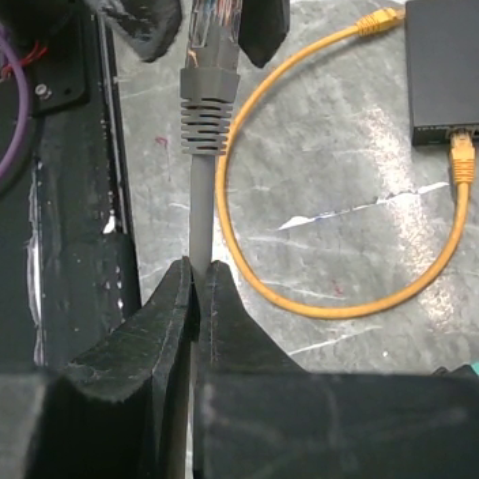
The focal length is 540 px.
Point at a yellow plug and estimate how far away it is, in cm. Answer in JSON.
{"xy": [461, 155], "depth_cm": 32.2}
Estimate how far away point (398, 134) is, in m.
0.358
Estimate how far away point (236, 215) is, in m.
0.369
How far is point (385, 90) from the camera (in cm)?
37.2
